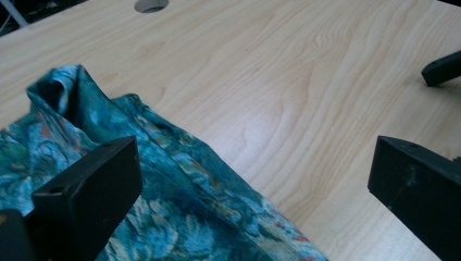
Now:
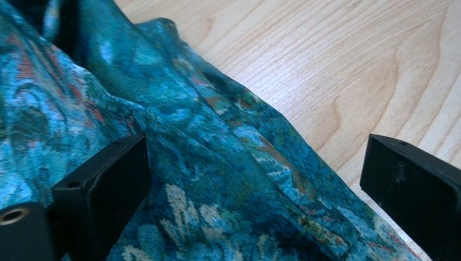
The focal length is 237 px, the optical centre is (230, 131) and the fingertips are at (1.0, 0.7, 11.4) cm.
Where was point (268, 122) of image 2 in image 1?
[197, 150]
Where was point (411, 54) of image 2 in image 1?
[291, 97]
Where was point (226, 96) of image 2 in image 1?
[172, 137]
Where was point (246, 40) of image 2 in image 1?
[186, 99]
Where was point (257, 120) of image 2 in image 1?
[190, 149]
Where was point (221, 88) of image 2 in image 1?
[169, 132]
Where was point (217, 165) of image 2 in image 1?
[157, 175]
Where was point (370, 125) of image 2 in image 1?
[265, 142]
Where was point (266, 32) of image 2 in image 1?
[200, 92]
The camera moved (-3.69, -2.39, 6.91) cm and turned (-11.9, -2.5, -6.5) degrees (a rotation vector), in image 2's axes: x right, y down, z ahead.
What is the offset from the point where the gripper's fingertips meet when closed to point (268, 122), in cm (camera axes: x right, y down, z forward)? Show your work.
In image 1: (197, 150)
Lens distortion: small
Without the rotation = (197, 150) rotated by (11.9, 2.5, 6.5) degrees = (208, 97)
Disparity in x = 208 - 268 = -60 px
Pixels from centre = 208 - 230 = -22 px
Depth = (focal length * move right - pixels from centre * move ahead) / disparity = (237 * (-3.69) - (-22) * 6.91) / (-60) = (-874.53 - (-152.02)) / (-60) = -722.51 / (-60) = 12.0 cm
Right of the camera = (x - centre x) * depth / focal length = (268 - 230) * 12.0 / 237 = 1.9 cm
Down from the camera = (y - centre y) * depth / focal length = (122 - 131) * 12.0 / 237 = -0.5 cm
From the fingertips = (right, down, depth) - fingertips = (1.9, -0.5, 12.0) - (1.0, 0.7, 11.4) = (0.9, -1.2, 0.6) cm
Between the fingers? maybe
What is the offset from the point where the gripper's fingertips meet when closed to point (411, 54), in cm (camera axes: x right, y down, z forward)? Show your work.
In image 1: (291, 97)
Lens distortion: small
Without the rotation = (291, 97) rotated by (11.9, 2.5, 6.5) degrees = (312, 52)
Disparity in x = 312 - 411 = -99 px
Pixels from centre = 312 - 230 = 82 px
Depth = (focal length * move right - pixels from centre * move ahead) / disparity = (237 * (-3.69) - 82 * 6.91) / (-99) = (-874.53 - 566.62) / (-99) = -1441.15 / (-99) = 14.6 cm
Right of the camera = (x - centre x) * depth / focal length = (411 - 230) * 14.6 / 237 = 11.2 cm
Down from the camera = (y - centre y) * depth / focal length = (54 - 131) * 14.6 / 237 = -4.7 cm
From the fingertips = (right, down, depth) - fingertips = (11.2, -4.7, 14.6) - (1.0, 0.7, 11.4) = (10.2, -5.4, 3.2) cm
Between the fingers? no
